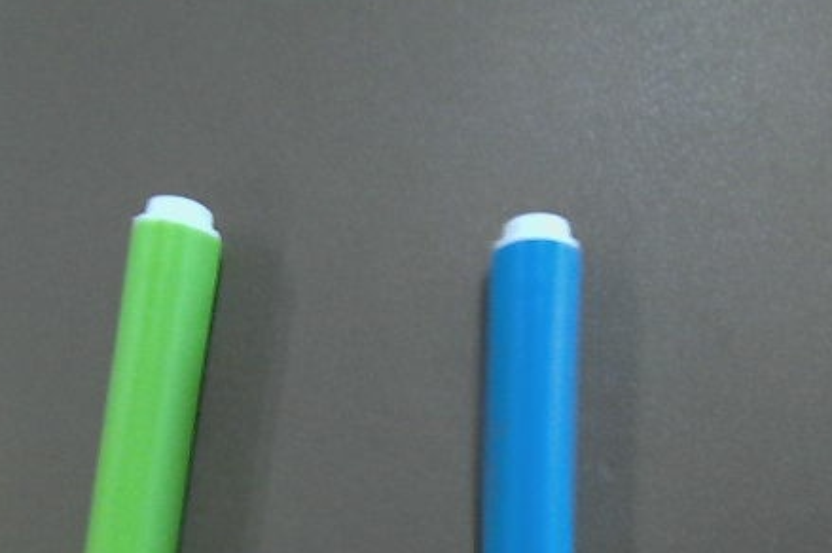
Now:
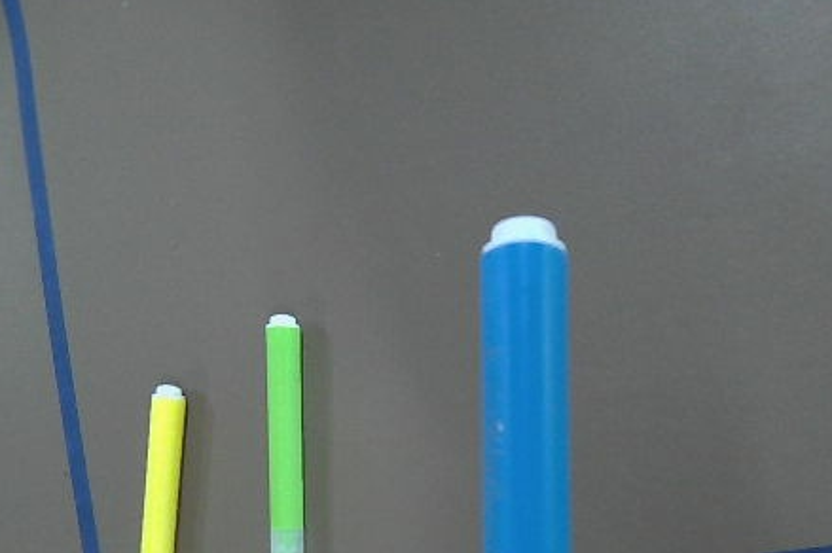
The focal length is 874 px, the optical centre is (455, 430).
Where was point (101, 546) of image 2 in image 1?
out of view
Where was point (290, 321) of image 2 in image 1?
[202, 219]
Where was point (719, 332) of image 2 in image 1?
out of view
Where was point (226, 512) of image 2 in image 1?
out of view
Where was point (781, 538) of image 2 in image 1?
out of view
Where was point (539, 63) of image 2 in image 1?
out of view
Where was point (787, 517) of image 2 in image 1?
out of view
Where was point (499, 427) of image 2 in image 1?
moved
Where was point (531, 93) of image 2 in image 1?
out of view
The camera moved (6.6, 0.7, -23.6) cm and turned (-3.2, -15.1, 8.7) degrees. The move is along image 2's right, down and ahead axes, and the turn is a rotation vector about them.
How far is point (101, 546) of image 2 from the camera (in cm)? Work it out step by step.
In image 1: out of view, so can't triangulate
Depth by eye ≈ 43.8 cm
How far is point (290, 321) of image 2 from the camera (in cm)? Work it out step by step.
In image 1: (202, 219)
Lens distortion: small
Without the rotation = (202, 219) rotated by (3.2, 15.1, -8.7) degrees = (405, 200)
Parallax in y = 200 - 321 = -121 px
Pixels from centre = 200 - 430 = -230 px
Depth = (focal length * move down - pixels from centre * move ahead) / parallax = (874 * 0.7 - (-230) * (-23.6)) / (-121) = (611.8 - 5428) / (-121) = -4816.2 / (-121) = 39.8 cm
